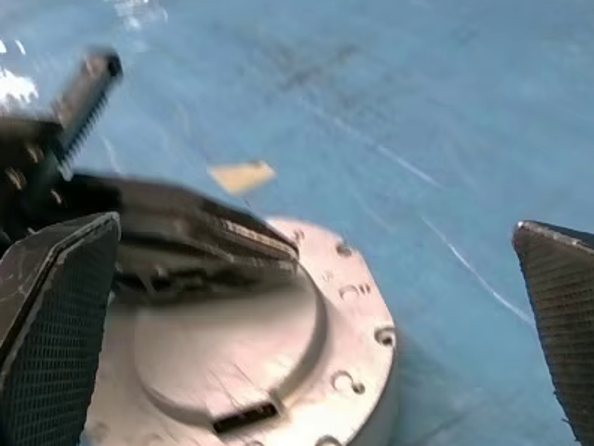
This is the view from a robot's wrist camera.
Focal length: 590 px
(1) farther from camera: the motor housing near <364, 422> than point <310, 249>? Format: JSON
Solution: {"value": false}
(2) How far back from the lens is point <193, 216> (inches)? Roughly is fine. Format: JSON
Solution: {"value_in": 6}
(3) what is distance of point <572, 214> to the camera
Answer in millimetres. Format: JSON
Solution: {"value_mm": 233}
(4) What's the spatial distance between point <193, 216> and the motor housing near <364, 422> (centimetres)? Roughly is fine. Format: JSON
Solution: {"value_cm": 7}
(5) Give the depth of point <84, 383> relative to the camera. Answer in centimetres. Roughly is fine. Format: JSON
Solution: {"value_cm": 9}
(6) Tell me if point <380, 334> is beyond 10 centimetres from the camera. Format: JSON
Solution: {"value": true}
